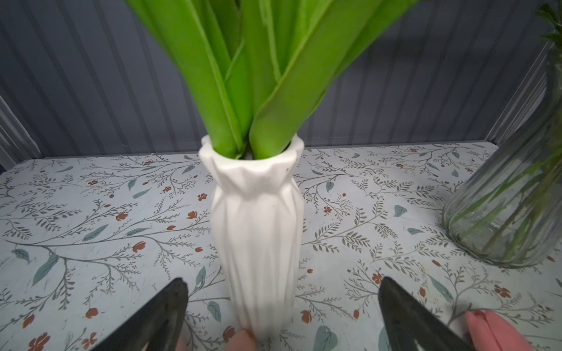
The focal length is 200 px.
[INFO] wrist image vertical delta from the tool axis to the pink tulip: down: 9.9 centimetres
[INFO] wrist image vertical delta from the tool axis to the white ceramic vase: up: 3.3 centimetres
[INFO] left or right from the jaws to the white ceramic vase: left
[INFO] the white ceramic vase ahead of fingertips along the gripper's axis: 1.8 centimetres
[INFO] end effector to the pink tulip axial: 2.8 centimetres
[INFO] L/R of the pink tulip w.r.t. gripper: right
